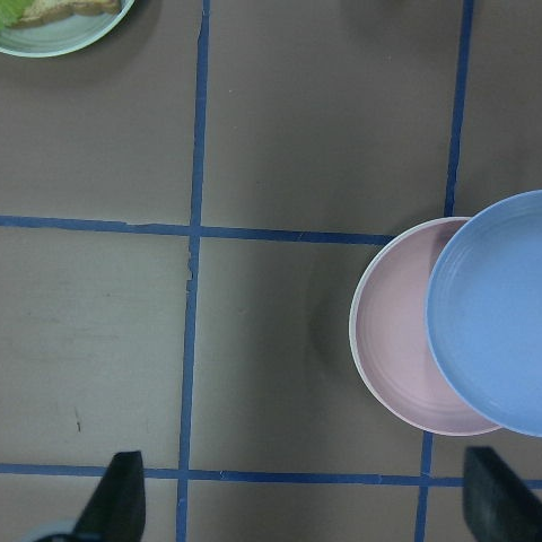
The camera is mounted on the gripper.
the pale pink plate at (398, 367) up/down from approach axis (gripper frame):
down: 71 mm
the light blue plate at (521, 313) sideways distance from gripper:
right: 232 mm
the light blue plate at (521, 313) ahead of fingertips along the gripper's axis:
327 mm
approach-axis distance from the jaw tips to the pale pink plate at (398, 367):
342 mm
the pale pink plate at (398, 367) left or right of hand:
right
